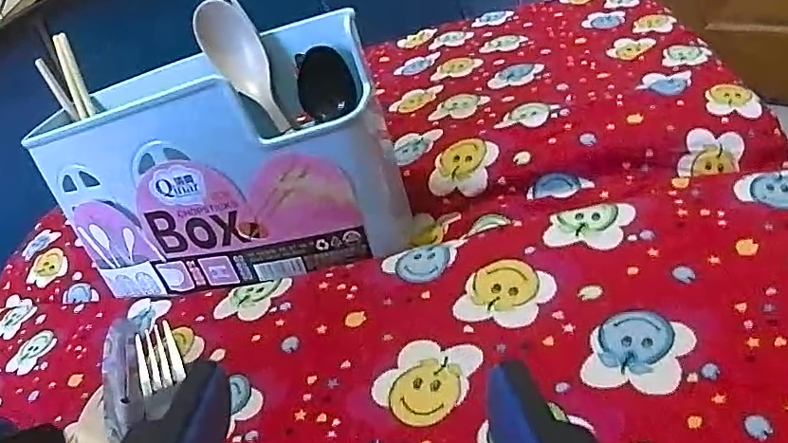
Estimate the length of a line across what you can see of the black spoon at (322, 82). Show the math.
Physical span ≈ 3.0 cm
Edges: (298, 92), (352, 72)
Apparent span = √((352 - 298)² + (92 - 72)²) = 58 px
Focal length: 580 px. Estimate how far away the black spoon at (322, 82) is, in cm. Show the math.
Distance from the camera = focal length × physical span / apparent span = 580 × 3.0 / 58 = 30.0 cm
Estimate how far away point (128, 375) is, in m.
0.26
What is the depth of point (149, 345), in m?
0.28
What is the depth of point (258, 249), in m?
0.29
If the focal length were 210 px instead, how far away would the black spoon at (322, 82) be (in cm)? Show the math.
Distance from the camera = focal length × physical span / apparent span = 210 × 3.0 / 58 = 10.9 cm
